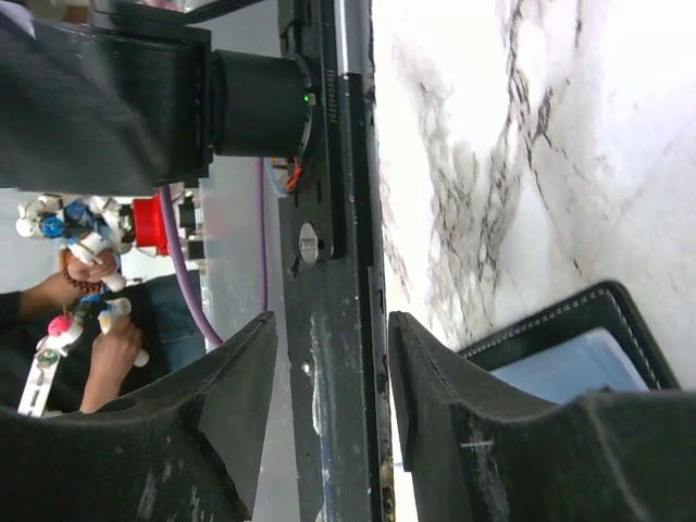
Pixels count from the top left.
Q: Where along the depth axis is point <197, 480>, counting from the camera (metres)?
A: 0.074
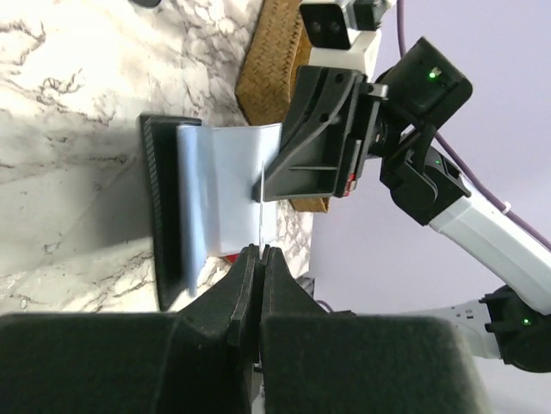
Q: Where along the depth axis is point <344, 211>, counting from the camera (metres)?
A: 0.852
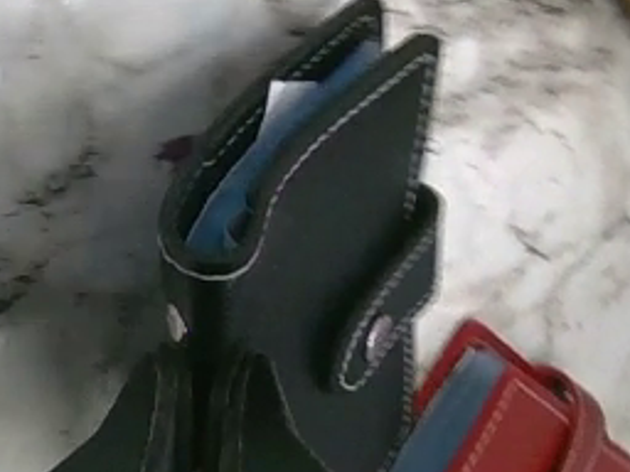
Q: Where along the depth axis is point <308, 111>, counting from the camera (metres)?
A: 0.151
